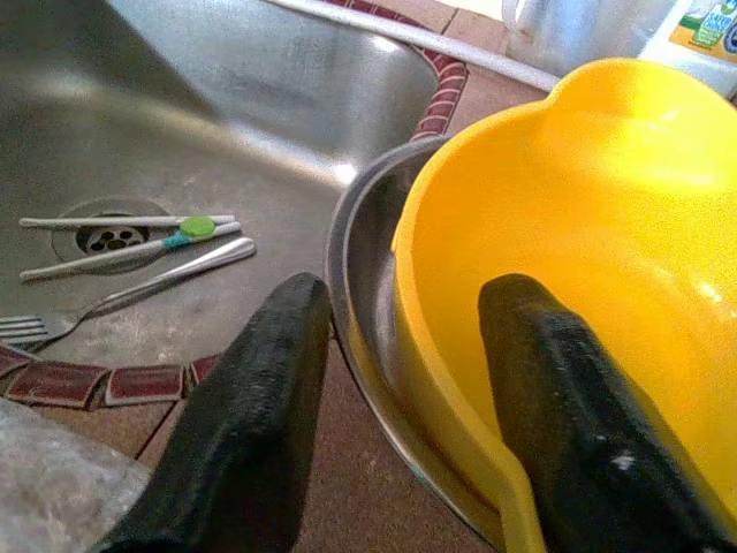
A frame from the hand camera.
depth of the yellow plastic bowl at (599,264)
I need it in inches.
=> 7 in
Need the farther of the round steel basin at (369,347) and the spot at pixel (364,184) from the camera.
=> the spot at pixel (364,184)
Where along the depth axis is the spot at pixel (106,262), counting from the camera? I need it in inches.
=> 13 in
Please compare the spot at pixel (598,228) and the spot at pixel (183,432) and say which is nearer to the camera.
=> the spot at pixel (183,432)
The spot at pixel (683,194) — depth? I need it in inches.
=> 6 in
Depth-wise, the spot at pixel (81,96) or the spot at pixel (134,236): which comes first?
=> the spot at pixel (134,236)
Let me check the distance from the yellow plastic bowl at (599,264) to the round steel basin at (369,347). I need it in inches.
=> 4 in
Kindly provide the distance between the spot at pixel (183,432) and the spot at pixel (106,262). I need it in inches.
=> 13 in
